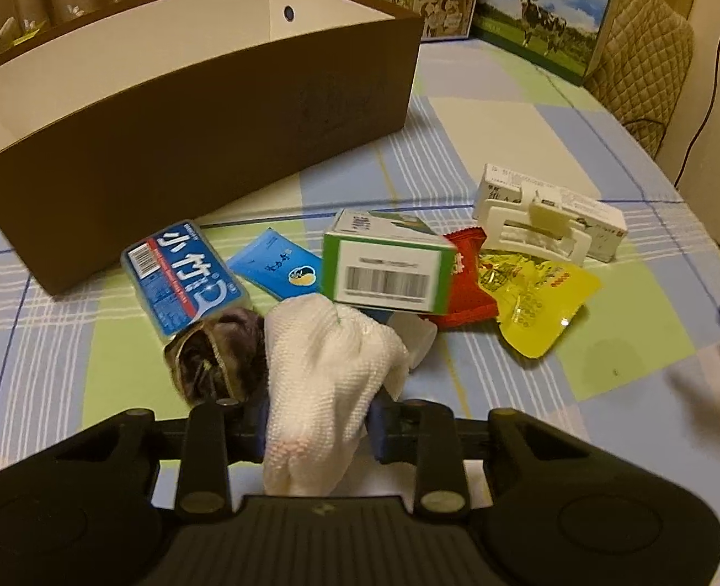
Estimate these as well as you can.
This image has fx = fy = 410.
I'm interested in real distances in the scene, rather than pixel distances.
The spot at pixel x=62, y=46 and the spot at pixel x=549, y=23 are 625 mm apart.
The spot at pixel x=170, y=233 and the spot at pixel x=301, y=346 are 157 mm apart.
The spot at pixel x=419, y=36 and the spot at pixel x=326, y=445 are 312 mm apart.
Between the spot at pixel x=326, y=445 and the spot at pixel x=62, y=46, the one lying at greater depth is the spot at pixel x=62, y=46.
